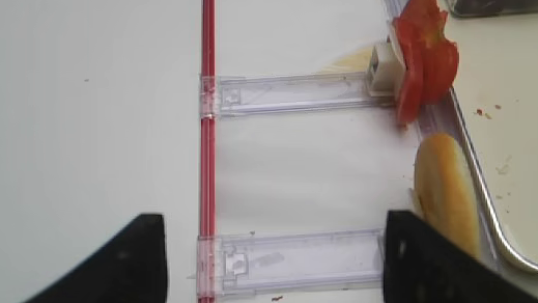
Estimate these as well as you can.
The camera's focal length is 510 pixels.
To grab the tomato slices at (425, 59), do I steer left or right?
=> The lateral correction needed for the tomato slices at (425, 59) is to the right.
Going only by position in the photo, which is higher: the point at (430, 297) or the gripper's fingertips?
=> The gripper's fingertips are higher in the photo.
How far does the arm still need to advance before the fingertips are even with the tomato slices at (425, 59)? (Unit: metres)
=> Projected onto the approach axis, the distance from the fingertips to the tomato slices at (425, 59) comes to 0.252 m.
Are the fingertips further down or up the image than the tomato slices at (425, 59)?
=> The fingertips are further down in the image.
